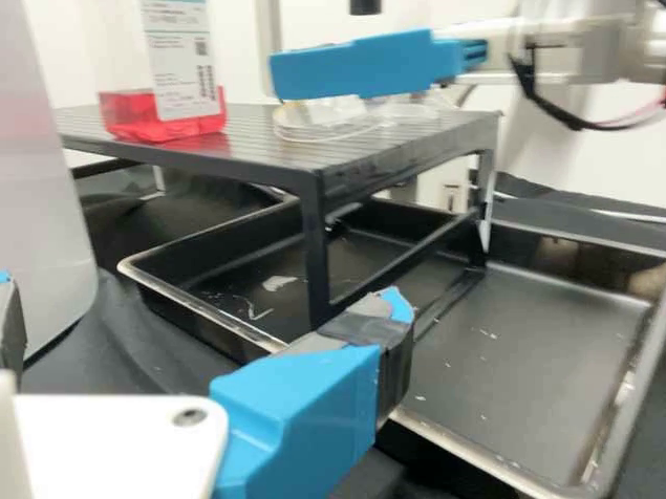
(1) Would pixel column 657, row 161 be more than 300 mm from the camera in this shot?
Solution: Yes.
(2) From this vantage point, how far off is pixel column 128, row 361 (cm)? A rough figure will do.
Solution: 31 cm.
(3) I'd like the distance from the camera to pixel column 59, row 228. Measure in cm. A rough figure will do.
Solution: 35 cm.
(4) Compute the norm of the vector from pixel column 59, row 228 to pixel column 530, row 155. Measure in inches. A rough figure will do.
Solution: 26 in.
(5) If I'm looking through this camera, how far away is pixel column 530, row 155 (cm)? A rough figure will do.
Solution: 75 cm.
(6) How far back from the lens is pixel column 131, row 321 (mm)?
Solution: 339 mm.
